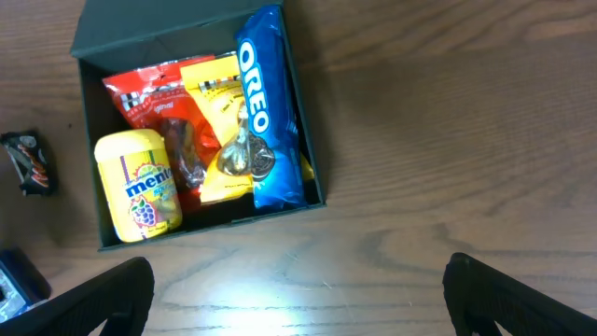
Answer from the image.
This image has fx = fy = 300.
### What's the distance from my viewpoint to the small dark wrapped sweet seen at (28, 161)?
12.9 in.

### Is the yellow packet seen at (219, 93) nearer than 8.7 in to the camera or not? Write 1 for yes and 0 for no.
0

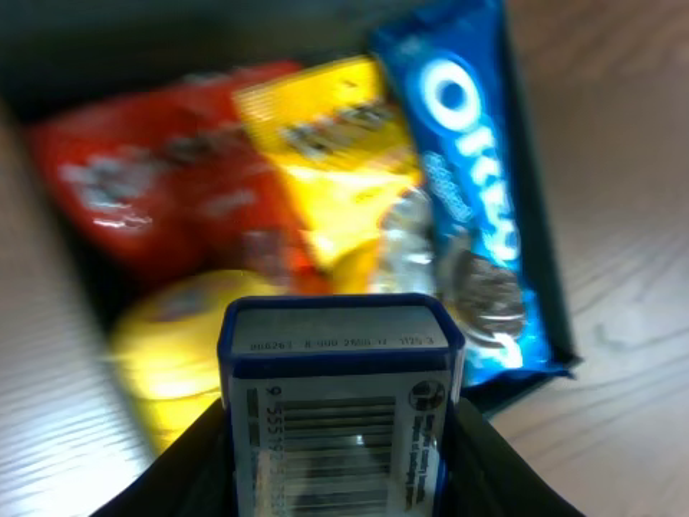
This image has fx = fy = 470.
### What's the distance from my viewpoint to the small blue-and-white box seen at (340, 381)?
2.7 in.

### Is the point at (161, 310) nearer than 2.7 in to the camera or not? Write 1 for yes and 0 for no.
0

